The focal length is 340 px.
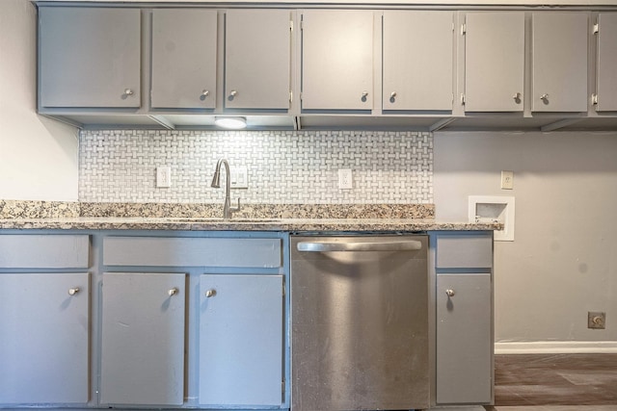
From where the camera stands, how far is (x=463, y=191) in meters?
2.02

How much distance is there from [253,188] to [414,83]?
1010 mm

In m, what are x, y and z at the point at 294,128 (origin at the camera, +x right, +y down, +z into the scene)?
(-0.08, -0.43, 1.94)

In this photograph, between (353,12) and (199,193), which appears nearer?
(353,12)

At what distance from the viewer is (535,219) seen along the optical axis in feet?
6.64

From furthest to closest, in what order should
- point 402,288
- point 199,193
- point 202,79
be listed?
point 199,193 > point 202,79 > point 402,288

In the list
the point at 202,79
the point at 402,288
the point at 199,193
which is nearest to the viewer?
the point at 402,288

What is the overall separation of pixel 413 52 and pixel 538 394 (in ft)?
5.66

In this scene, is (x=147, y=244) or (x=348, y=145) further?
(x=348, y=145)

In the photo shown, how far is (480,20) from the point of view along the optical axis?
5.44 feet

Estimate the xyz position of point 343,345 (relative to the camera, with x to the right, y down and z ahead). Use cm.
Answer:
(14, 54, 134)

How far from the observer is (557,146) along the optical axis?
6.64 ft

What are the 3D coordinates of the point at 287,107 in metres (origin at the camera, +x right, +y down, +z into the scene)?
(-0.10, -0.47, 1.66)

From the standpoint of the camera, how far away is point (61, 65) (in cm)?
165

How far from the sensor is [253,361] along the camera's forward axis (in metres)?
1.36

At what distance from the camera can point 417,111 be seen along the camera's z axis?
1682 millimetres

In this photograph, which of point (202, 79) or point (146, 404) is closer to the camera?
point (146, 404)

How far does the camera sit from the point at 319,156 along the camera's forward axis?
1.98m

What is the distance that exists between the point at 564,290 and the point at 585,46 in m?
1.33

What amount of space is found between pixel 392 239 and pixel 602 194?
61.0 inches

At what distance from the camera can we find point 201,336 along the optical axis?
136 cm

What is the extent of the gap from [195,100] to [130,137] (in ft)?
1.89

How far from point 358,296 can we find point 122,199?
56.8 inches
